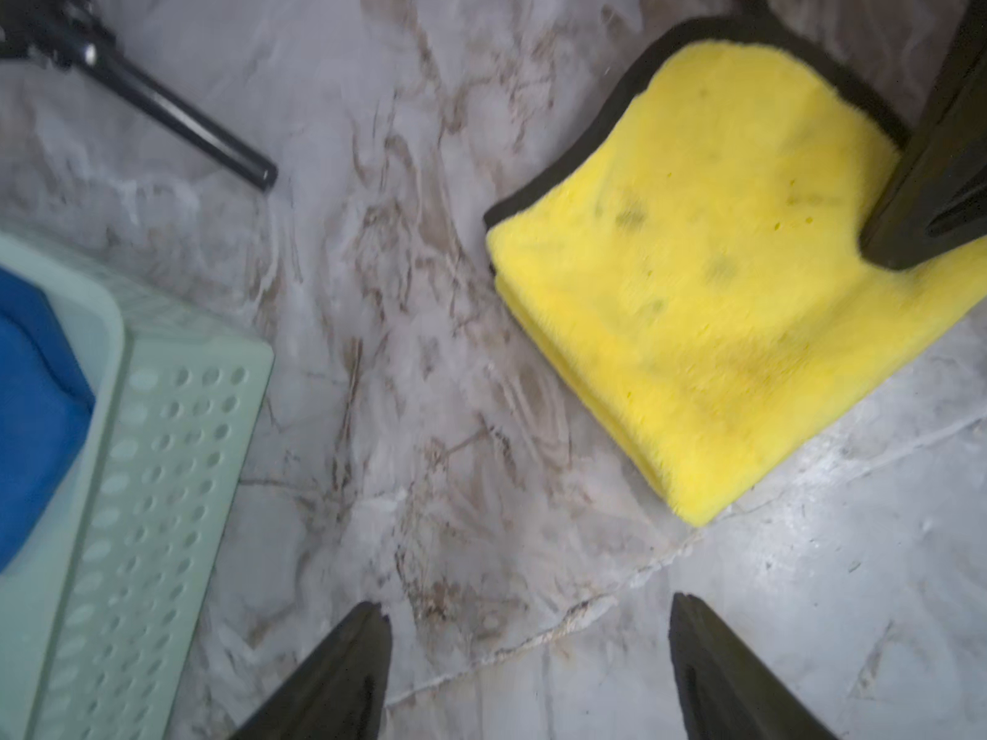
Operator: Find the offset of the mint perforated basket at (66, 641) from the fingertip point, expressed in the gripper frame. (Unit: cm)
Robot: Left by 19.3 cm, down by 7.9 cm and forward by 4.5 cm.
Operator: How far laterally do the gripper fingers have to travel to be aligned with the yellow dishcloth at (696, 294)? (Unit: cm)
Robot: Right by 6.6 cm.
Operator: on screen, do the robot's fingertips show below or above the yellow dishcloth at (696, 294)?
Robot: Below.
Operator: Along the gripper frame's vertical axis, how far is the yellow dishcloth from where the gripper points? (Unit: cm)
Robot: Up by 4.2 cm.
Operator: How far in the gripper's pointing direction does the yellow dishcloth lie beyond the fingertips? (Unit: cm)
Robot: 10.1 cm.
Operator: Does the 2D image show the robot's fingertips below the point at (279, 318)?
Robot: Yes.
